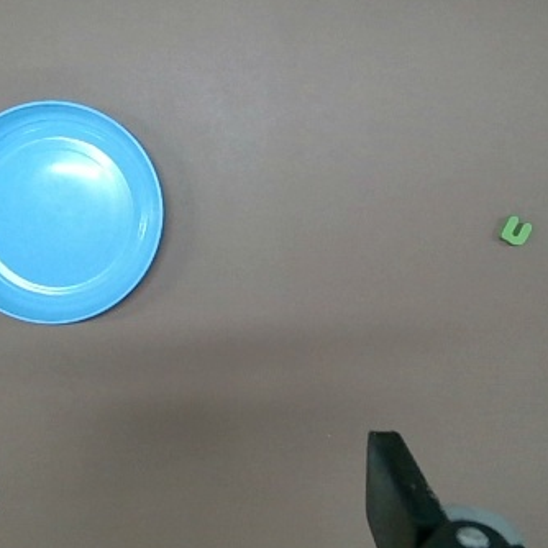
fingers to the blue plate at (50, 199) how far 44.3 centimetres
